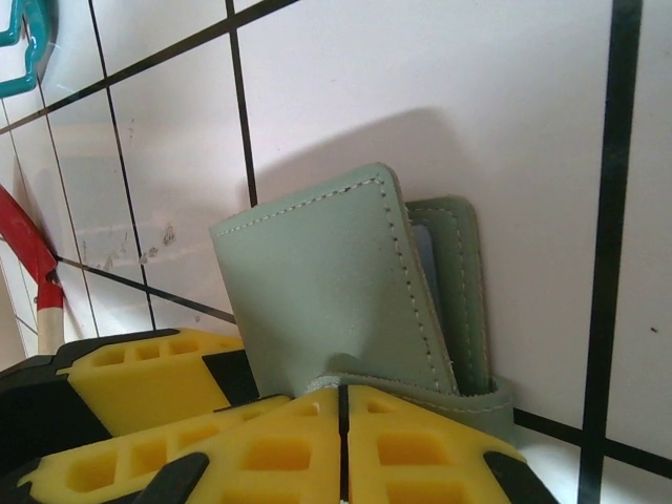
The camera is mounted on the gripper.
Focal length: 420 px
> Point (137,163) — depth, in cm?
The camera is 18.7 centimeters from point (137,163).
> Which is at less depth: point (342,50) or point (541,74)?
Point (541,74) is nearer the lens.
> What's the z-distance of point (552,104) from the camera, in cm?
I'd say 7.3 centimeters.
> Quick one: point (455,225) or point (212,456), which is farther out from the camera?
That's point (455,225).
